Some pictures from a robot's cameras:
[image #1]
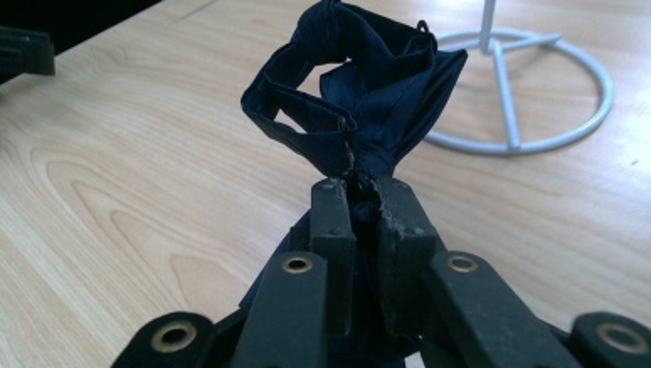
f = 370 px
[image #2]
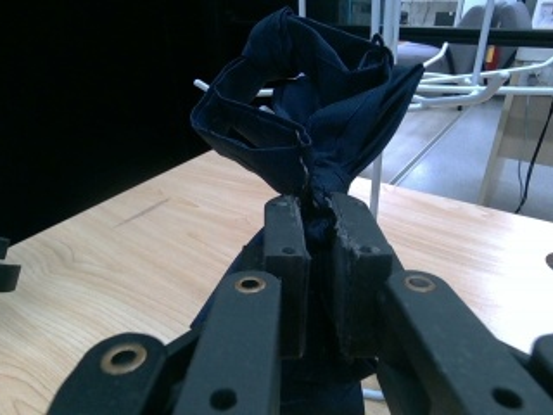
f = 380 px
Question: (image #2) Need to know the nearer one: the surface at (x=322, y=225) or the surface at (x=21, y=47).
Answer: surface at (x=322, y=225)

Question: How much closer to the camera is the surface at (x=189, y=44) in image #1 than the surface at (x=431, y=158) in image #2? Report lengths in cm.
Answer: 183.7

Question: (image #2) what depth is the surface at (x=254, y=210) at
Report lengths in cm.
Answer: 49.5

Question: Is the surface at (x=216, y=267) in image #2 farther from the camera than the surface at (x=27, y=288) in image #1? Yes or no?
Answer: yes

